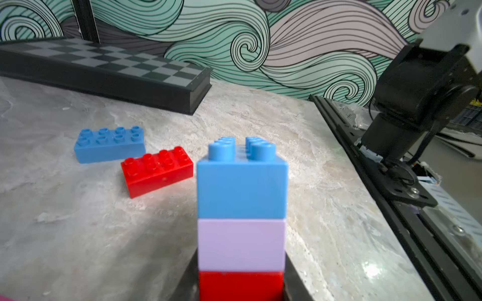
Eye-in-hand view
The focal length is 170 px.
Scanning the picture left to right like English text, which would you reach first, the blue brick @ 106,144 or the lilac brick @ 240,245?
a: the blue brick
b: the lilac brick
Answer: a
Splitting the image with a vertical line between the blue brick @ 106,144 and the lilac brick @ 240,245, is the lilac brick @ 240,245 in the left or right part?
a: right
b: left
Answer: a
